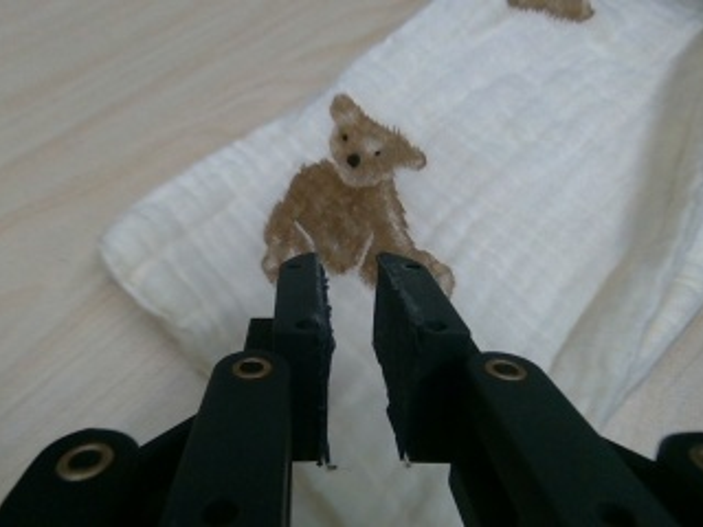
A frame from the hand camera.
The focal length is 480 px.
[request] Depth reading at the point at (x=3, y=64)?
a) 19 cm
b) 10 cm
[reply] a) 19 cm
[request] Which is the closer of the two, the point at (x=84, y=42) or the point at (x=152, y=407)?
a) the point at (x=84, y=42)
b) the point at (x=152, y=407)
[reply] b) the point at (x=152, y=407)
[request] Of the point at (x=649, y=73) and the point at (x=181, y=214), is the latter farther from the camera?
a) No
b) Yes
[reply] a) No
